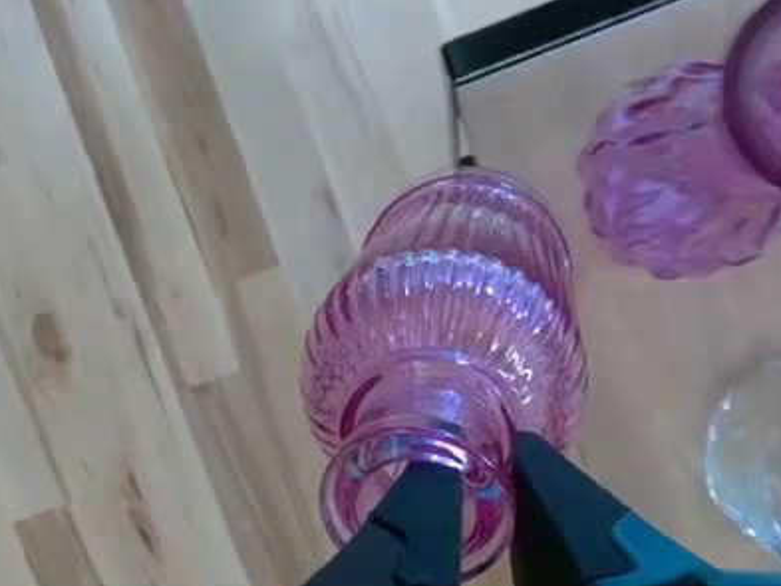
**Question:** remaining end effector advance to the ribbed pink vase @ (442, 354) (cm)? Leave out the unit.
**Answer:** 1.2

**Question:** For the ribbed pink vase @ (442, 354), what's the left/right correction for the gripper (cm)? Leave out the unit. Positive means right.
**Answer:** -0.6

